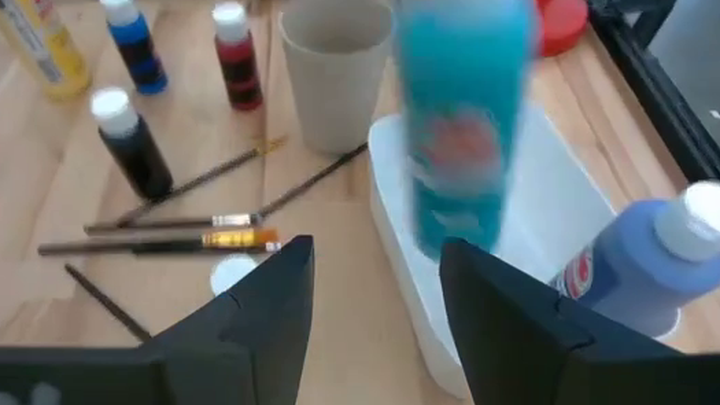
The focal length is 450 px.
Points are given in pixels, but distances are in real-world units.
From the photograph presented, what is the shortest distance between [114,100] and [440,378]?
28.8 cm

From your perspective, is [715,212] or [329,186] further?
[329,186]

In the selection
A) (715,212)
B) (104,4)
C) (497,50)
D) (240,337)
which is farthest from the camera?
(104,4)

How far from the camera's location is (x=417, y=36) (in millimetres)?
138

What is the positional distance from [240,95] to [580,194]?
0.992 feet

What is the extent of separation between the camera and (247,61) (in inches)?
15.29

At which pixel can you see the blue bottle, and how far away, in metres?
(654,269), 0.195 metres

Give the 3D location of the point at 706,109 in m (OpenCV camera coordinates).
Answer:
(1.329, -0.358, 1.732)

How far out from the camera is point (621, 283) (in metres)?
0.21

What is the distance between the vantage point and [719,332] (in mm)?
337

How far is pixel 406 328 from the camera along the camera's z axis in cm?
32.4

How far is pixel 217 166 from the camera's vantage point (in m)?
0.40

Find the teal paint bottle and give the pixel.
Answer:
(460, 118)

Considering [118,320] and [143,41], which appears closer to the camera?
[118,320]

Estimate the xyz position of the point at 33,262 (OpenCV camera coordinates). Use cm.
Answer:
(-25.4, 4.7, 33.4)

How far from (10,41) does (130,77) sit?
0.326 ft

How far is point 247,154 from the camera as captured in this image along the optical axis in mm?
403

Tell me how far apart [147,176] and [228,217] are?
0.07m

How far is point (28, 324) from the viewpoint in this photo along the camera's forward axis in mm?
308
